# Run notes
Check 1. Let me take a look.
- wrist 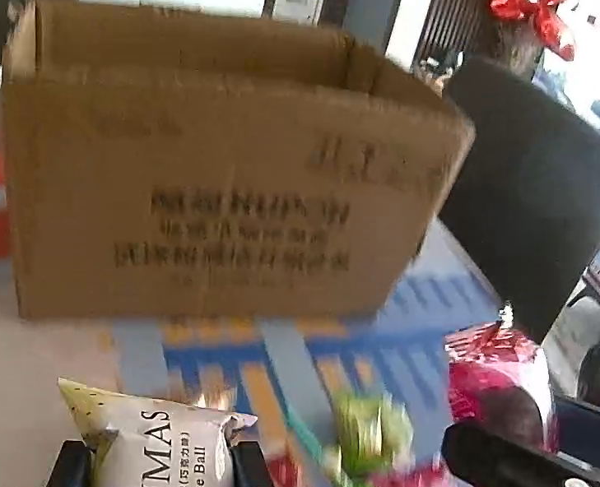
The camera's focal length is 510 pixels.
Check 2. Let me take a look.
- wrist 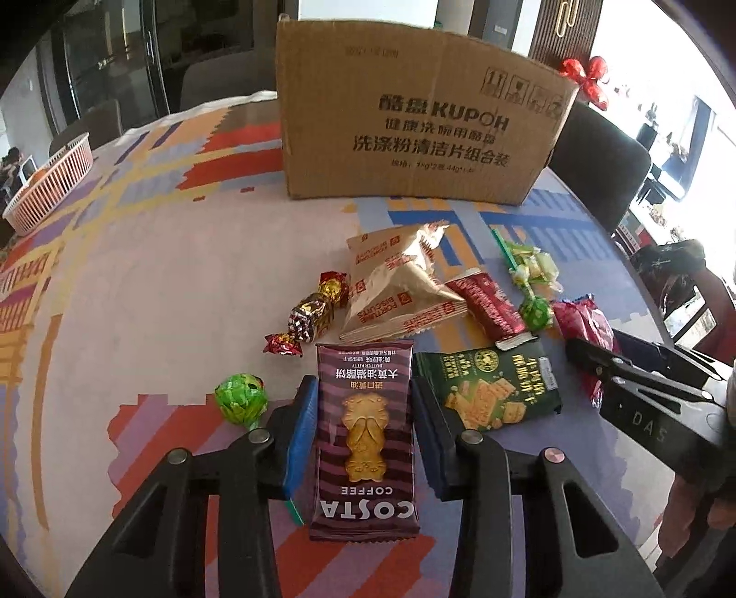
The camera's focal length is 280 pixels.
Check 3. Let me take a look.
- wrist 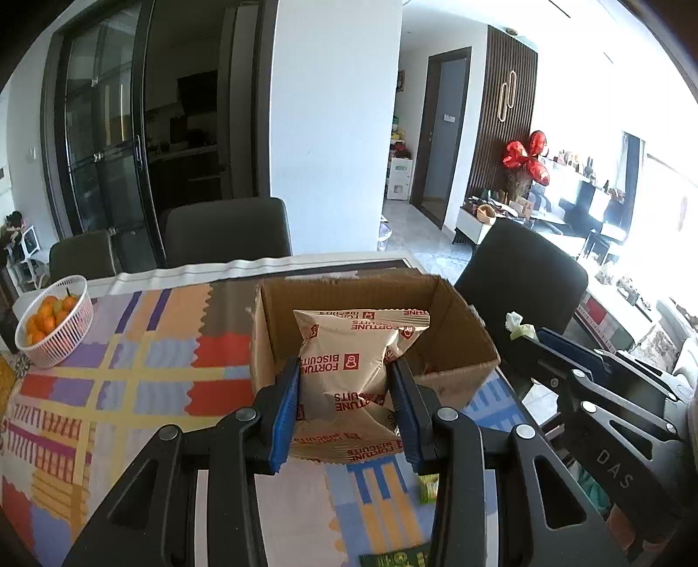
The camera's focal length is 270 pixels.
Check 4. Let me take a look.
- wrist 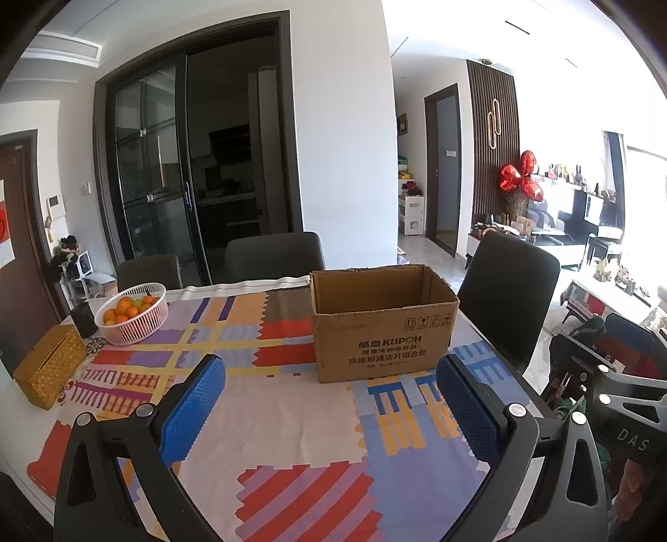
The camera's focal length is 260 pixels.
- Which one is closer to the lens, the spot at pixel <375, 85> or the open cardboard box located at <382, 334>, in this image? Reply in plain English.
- In the comparison between the spot at pixel <375, 85> and the open cardboard box located at <382, 334>, the closer to the camera is the open cardboard box located at <382, 334>.
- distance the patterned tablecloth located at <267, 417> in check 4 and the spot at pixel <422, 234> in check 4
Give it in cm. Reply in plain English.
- The estimated distance from the spot at pixel <422, 234> in check 4 to the patterned tablecloth located at <267, 417> in check 4 is 382.8 centimetres.
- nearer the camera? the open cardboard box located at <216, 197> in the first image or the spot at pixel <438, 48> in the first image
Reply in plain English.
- Between the open cardboard box located at <216, 197> in the first image and the spot at pixel <438, 48> in the first image, the one that comes first in depth is the open cardboard box located at <216, 197> in the first image.
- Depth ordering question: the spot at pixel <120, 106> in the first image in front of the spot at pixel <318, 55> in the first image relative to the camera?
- yes
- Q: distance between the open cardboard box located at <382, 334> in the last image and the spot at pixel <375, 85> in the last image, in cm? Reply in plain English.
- distance from the open cardboard box located at <382, 334> in the last image to the spot at pixel <375, 85> in the last image is roughly 149.4 centimetres
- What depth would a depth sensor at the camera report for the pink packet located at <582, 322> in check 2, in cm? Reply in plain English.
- The distance from the camera to the pink packet located at <582, 322> in check 2 comes out to 15.1 centimetres.
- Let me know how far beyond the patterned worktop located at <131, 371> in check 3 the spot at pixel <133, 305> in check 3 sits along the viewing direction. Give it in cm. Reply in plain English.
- The depth gap between the patterned worktop located at <131, 371> in check 3 and the farther spot at pixel <133, 305> in check 3 is 12.7 centimetres.
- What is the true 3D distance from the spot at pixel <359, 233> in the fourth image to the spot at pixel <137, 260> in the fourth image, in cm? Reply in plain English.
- The spot at pixel <137, 260> in the fourth image lies at a distance from the spot at pixel <359, 233> in the fourth image of about 125.4 centimetres.
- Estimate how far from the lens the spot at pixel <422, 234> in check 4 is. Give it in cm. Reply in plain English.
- Along the camera's viewing axis, the spot at pixel <422, 234> in check 4 is 373.9 centimetres out.
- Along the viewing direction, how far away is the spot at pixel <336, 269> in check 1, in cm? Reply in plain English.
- Relative to the camera, the spot at pixel <336, 269> in check 1 sits at a depth of 29.7 centimetres.
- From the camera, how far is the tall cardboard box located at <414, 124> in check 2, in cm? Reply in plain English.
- Along the camera's viewing axis, the tall cardboard box located at <414, 124> in check 2 is 16.8 centimetres out.
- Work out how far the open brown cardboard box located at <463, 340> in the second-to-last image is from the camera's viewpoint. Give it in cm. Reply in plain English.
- The estimated depth of the open brown cardboard box located at <463, 340> in the second-to-last image from the camera is 29.6 centimetres.
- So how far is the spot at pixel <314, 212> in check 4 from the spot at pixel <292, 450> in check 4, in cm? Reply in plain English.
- The actual distance between the spot at pixel <314, 212> in check 4 and the spot at pixel <292, 450> in check 4 is close to 136.5 centimetres.
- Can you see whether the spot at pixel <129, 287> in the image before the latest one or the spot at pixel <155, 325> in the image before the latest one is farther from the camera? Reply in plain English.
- Comparing the spot at pixel <129, 287> in the image before the latest one with the spot at pixel <155, 325> in the image before the latest one, the object at greater depth is the spot at pixel <129, 287> in the image before the latest one.
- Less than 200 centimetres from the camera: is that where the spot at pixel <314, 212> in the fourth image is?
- yes
